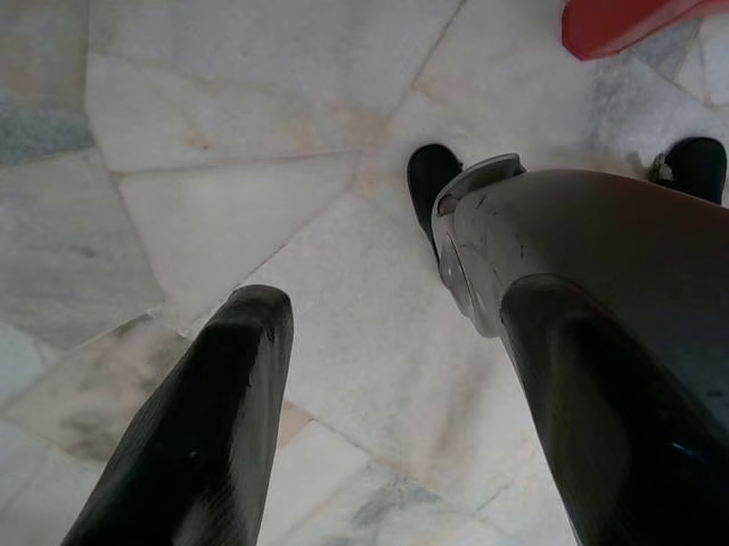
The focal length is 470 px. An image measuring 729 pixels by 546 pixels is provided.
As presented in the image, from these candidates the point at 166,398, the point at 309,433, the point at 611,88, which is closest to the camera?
the point at 166,398

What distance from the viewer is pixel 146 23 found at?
57.0 centimetres

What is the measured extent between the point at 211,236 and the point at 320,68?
26.3 cm

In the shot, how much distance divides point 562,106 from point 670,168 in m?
0.154

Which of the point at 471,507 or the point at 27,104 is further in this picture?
the point at 471,507

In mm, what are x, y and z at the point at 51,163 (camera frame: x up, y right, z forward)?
(150, -429, 623)

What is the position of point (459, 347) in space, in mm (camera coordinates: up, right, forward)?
(-104, 128, 646)

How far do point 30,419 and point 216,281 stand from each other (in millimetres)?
409

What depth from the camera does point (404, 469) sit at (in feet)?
2.305

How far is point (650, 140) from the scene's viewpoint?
1.852ft

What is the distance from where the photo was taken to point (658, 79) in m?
0.547

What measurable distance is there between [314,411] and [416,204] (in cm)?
34.1

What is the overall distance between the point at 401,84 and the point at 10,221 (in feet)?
1.886

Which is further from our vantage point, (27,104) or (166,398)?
(27,104)

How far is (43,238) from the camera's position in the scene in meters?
0.651

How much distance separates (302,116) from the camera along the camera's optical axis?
0.587 m

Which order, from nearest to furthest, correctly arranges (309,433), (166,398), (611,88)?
(166,398) → (611,88) → (309,433)

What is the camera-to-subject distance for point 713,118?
21.77 inches

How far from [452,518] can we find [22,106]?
853 millimetres

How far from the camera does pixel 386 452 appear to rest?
27.44 inches

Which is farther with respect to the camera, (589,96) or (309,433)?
(309,433)

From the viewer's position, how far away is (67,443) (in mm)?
745

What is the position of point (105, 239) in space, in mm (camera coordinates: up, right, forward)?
(48, -367, 644)
